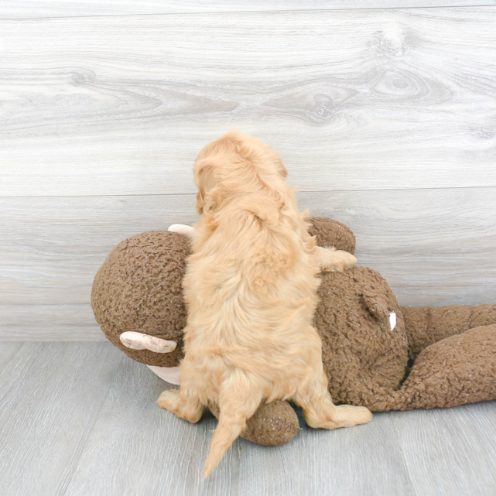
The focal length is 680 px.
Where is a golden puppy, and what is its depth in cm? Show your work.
Location: (253, 299)
Opposite edges: (211, 470), (241, 134)
Apparent span = √((241 − 211)² + (470 − 134)²) = 337 px
Actual span ≈ 34.4 cm
Depth = focal length × actual span / apparent span = 680 × 34.4 / 337 = 69.4 cm
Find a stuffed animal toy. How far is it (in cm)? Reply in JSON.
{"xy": [354, 337], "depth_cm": 75.3}
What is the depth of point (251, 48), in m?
0.83
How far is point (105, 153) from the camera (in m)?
0.88
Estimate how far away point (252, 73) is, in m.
0.83
